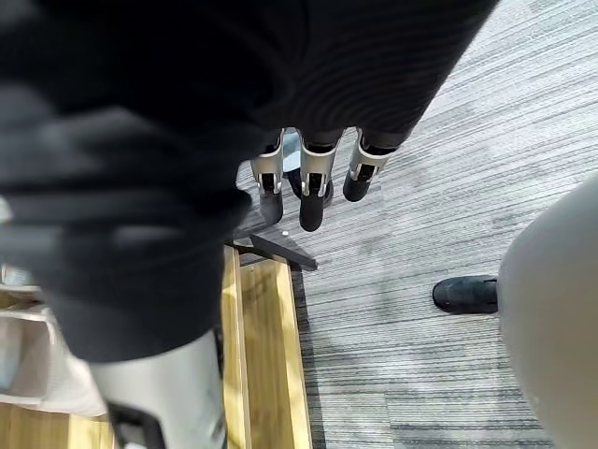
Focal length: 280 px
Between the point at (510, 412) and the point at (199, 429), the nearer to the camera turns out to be the point at (199, 429).
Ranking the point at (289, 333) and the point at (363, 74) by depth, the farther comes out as the point at (289, 333).
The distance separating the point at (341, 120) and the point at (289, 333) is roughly 21.7 inches.
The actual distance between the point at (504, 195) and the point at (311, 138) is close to 22.4 inches.
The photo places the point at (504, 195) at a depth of 20.6 inches.
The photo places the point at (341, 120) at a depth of 3.0 inches.
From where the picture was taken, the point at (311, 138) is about 4.3 inches away.
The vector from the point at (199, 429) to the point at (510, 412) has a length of 23.4 inches.
